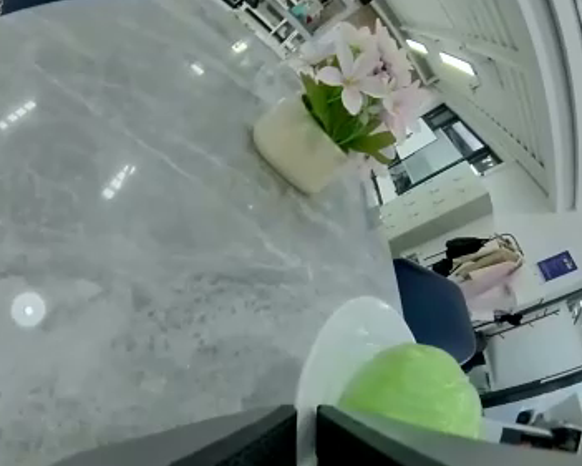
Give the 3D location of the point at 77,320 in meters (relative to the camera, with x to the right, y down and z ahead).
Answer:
(-0.111, 0.039, 0.102)

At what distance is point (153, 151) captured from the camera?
0.646ft

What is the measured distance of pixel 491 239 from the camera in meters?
2.64

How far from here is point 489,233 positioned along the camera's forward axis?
3101 millimetres

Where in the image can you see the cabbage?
[415,388]

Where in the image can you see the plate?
(350,350)

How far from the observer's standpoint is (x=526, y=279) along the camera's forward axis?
2231 millimetres

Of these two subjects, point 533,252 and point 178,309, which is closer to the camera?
point 178,309

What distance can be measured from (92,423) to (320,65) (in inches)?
12.82

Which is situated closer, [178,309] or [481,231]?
[178,309]

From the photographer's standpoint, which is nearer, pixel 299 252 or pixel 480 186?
pixel 299 252

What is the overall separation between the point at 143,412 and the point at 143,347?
0.116 feet

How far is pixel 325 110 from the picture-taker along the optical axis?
27.4cm

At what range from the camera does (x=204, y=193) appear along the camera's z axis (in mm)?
216

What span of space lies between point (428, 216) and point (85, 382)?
4.12m

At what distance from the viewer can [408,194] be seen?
4096 millimetres

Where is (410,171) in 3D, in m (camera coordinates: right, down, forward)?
(2.434, -1.343, 4.943)

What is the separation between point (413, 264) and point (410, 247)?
11.349ft

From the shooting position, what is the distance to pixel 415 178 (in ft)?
15.55
